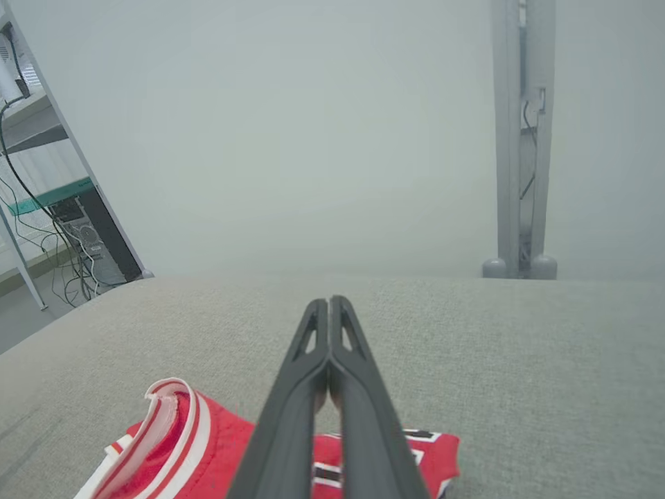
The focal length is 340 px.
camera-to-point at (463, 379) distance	222 mm.
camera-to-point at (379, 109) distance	587 mm.
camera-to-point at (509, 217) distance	581 mm.
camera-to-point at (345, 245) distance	723 mm.
